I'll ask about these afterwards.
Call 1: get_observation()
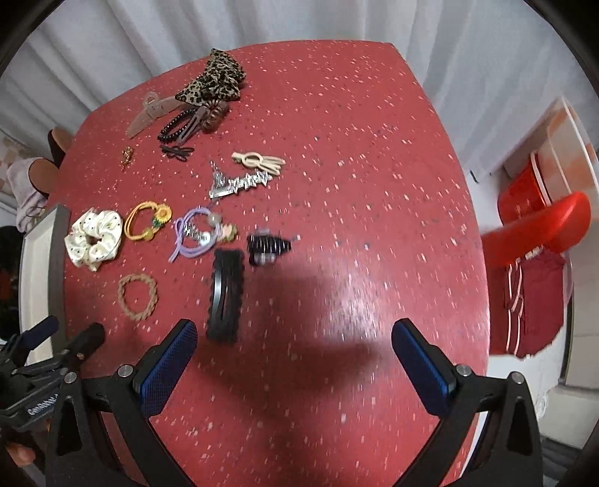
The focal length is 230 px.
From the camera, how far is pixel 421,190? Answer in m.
0.206 metres
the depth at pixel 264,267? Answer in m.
0.200 metres
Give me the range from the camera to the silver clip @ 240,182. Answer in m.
0.213 metres
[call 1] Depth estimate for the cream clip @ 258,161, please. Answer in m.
0.221 metres
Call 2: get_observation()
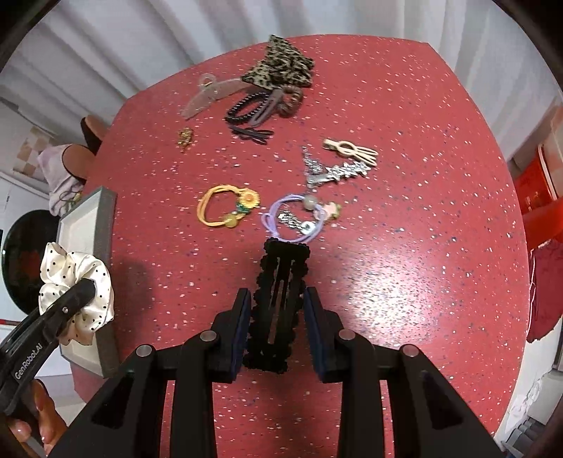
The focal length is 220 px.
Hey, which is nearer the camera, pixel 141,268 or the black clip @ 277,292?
the black clip @ 277,292
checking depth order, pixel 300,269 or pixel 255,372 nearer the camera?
pixel 300,269
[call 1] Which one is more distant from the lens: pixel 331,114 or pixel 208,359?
pixel 331,114
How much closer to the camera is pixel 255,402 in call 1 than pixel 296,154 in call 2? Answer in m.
0.044 metres
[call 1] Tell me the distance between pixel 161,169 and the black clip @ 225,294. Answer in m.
0.185 metres
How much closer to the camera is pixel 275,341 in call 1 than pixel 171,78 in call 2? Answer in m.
0.177 metres
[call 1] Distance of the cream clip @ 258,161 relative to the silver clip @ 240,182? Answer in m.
0.031 metres
